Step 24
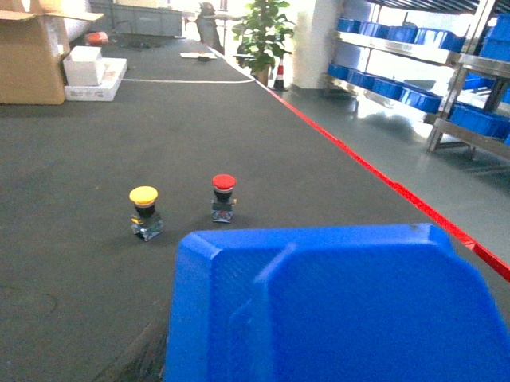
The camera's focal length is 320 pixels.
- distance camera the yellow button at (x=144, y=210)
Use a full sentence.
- The distance from the camera to the yellow button at (x=144, y=210) is 48 cm.
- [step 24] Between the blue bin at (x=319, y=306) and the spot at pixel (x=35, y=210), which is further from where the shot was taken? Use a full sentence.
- Measured from the camera, the farther of the spot at pixel (x=35, y=210) and the blue bin at (x=319, y=306) is the spot at pixel (x=35, y=210).
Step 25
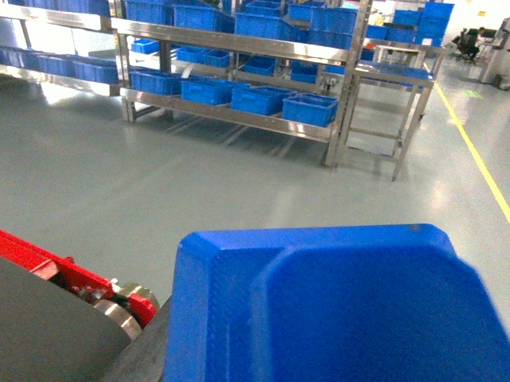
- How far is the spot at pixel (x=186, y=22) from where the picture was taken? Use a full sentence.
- From the viewpoint of this photo, the spot at pixel (x=186, y=22) is 234 cm away.
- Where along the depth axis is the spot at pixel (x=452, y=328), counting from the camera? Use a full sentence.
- The range from the camera to the spot at pixel (x=452, y=328) is 6 cm.
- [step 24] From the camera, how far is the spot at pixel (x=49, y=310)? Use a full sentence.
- Seen from the camera, the spot at pixel (x=49, y=310) lies at a depth of 38 cm.
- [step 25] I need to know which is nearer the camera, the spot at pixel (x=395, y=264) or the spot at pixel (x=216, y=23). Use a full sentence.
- Of the spot at pixel (x=395, y=264) and the spot at pixel (x=216, y=23), the camera is closer to the spot at pixel (x=395, y=264).
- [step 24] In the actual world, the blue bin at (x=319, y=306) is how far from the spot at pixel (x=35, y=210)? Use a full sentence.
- The direct distance between the blue bin at (x=319, y=306) and the spot at pixel (x=35, y=210) works out to 63 cm.
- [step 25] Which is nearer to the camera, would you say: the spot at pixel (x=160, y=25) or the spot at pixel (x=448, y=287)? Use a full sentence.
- Of the spot at pixel (x=160, y=25) and the spot at pixel (x=448, y=287), nearest the camera position is the spot at pixel (x=448, y=287).
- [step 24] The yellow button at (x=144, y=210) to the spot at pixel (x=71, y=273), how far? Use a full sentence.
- Taking depth into account, the yellow button at (x=144, y=210) and the spot at pixel (x=71, y=273) are 13 cm apart.
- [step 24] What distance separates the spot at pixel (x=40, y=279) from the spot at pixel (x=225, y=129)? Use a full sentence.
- As the crow flies, the spot at pixel (x=40, y=279) to the spot at pixel (x=225, y=129) is 66 cm.
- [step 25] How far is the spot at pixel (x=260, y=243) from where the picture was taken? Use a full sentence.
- Looking through the camera, the spot at pixel (x=260, y=243) is about 8 cm away.
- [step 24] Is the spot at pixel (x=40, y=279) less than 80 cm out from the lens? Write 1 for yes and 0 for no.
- 1
